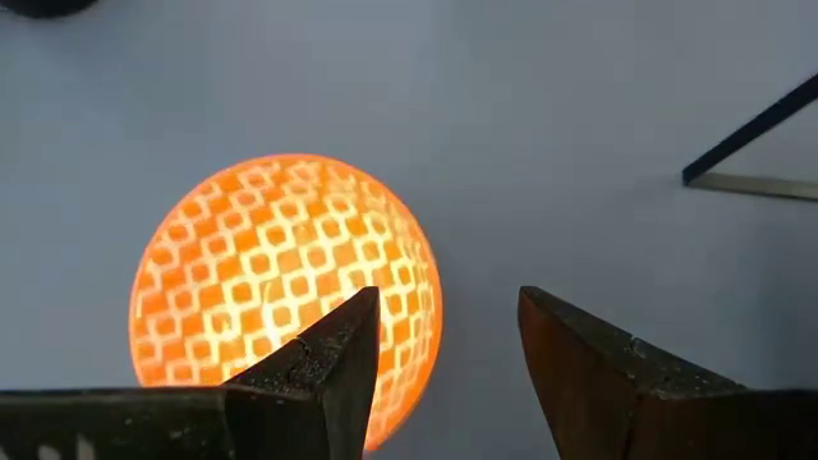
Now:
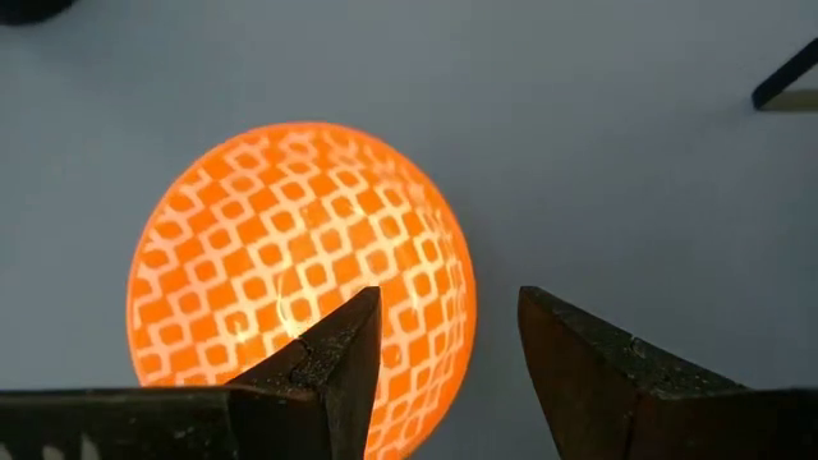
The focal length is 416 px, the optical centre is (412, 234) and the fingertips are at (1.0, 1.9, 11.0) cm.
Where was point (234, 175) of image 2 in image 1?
[242, 191]
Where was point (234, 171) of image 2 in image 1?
[243, 188]
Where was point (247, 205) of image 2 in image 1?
[247, 217]
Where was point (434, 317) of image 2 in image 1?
[402, 333]
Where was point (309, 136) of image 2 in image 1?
[315, 166]
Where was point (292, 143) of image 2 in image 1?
[298, 170]
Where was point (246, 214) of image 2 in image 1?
[244, 225]
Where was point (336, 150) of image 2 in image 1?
[336, 181]
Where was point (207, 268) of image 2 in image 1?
[203, 271]
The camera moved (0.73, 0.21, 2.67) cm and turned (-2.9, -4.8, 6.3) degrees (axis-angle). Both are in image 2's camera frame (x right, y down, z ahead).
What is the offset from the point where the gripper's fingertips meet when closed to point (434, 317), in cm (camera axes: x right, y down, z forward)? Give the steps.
In image 1: (402, 333)
Lens distortion: small, but there's too little parallax to triangulate reliably
Depth ≈ 14.8 cm
Right of the camera = (x − centre x) × depth ÷ focal length = (434 − 412) × 14.8 ÷ 416 = 0.8 cm
Down from the camera = (y − centre y) × depth ÷ focal length = (317 − 234) × 14.8 ÷ 416 = 3.0 cm
Offset = (right, down, depth) − fingertips = (0.8, 3.0, 14.8) − (1.0, 1.9, 11.0) = (-0.2, 1.1, 3.8) cm
Between the fingers? no
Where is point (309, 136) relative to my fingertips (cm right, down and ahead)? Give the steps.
In image 1: (315, 166)
Lens distortion: small
Without the rotation = (315, 166) rotated by (2.9, 4.8, -6.3) degrees = (342, 155)
Shift in x = 342 − 309 = 33 px
Pixels from centre = 342 − 412 = -70 px
Depth = (focal length × move right − pixels from centre × move ahead) ÷ shift = (416 × 0.73 − (-70) × 2.67) ÷ 33 = (303.68 − (-186.9)) ÷ 33 = 490.58 ÷ 33 = 14.9 cm
Right of the camera = (x − centre x) × depth ÷ focal length = (309 − 412) × 14.9 ÷ 416 = -3.7 cm
Down from the camera = (y − centre y) × depth ÷ focal length = (136 − 234) × 14.9 ÷ 416 = -3.5 cm
Offset = (right, down, depth) − fingertips = (-3.7, -3.5, 14.9) − (1.0, 1.9, 11.0) = (-4.7, -5.4, 3.9) cm
Between the fingers? no
